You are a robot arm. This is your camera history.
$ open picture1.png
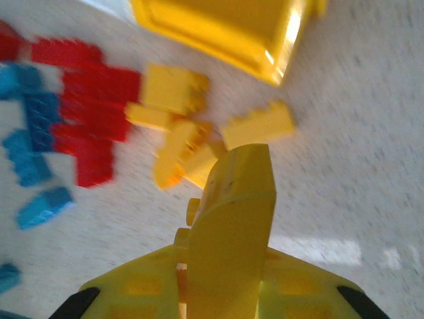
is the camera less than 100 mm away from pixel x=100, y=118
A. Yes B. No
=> B. No
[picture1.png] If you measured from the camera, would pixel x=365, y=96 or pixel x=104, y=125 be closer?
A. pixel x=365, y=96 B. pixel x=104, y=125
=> A. pixel x=365, y=96
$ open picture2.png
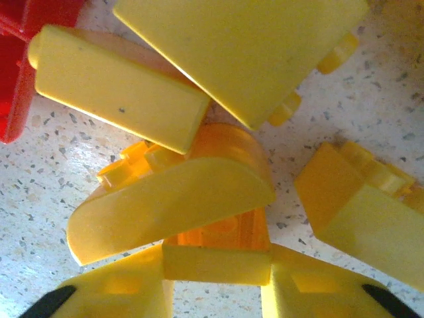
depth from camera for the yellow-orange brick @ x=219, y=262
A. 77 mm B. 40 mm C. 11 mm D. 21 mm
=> A. 77 mm
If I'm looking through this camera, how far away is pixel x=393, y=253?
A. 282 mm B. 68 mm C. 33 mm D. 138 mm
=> B. 68 mm
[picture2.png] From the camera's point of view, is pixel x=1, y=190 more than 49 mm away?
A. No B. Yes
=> B. Yes
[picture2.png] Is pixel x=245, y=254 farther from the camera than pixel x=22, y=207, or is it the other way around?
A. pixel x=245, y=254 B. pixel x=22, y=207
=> B. pixel x=22, y=207
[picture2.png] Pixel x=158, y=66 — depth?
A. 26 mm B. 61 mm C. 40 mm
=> B. 61 mm
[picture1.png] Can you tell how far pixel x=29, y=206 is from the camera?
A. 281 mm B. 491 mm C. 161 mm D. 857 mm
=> A. 281 mm
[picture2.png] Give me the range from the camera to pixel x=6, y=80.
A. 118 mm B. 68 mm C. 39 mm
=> B. 68 mm
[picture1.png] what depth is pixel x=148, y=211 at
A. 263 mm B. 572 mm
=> A. 263 mm
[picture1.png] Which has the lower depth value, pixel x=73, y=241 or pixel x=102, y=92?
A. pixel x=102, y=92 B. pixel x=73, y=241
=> A. pixel x=102, y=92
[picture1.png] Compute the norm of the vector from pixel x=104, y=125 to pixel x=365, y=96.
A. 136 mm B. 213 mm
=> B. 213 mm
